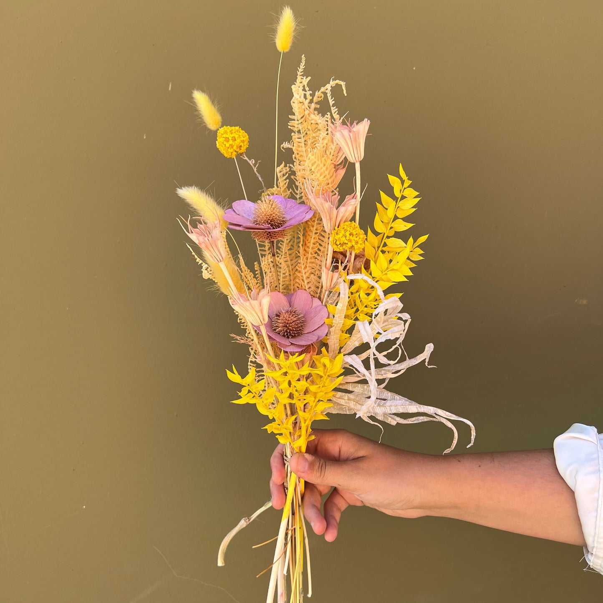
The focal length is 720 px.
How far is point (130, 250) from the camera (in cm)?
93.0
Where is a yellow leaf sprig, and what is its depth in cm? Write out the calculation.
Location: (385, 228)
Edge pixels: (386, 287), (401, 163)
Apparent size = √((401 - 386)² + (287 - 163)²) = 125 px
True size ≈ 13.0 cm
Distance from the camera = focal length · true size / apparent size = 720 · 13.0 / 125 = 74.9 cm
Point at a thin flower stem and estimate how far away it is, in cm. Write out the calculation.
Location: (276, 123)
Edge pixels: (274, 187), (281, 52)
Apparent size = √((281 - 274)² + (187 - 52)²) = 135 px
True size ≈ 17.1 cm
Distance from the camera = focal length · true size / apparent size = 720 · 17.1 / 135 = 91.2 cm
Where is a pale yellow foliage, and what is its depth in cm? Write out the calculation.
Location: (314, 137)
Edge pixels: (304, 56), (311, 204)
Apparent size = √((311 - 304)² + (204 - 56)²) = 148 px
True size ≈ 15.0 cm
Distance from the camera = focal length · true size / apparent size = 720 · 15.0 / 148 = 73.0 cm
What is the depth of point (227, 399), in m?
0.971
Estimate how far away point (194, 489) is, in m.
0.980
